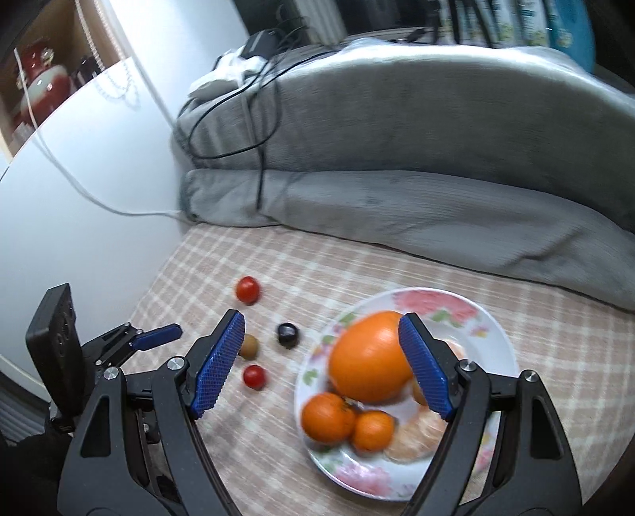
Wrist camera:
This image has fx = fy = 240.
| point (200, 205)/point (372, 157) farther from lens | Point (200, 205) |
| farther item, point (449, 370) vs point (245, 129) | Point (245, 129) |
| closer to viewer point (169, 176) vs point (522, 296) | Point (522, 296) |
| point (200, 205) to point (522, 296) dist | 52 cm |
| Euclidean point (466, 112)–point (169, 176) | 51 cm |
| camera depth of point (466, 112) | 16 cm |
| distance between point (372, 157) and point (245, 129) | 19 cm |
